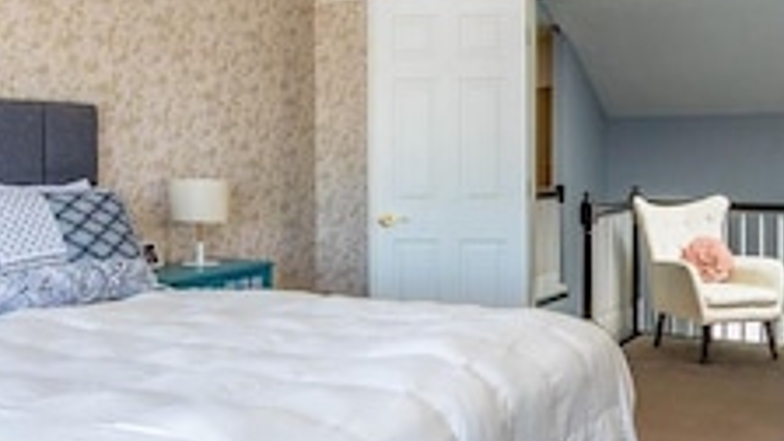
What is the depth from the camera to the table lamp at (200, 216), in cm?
441.4
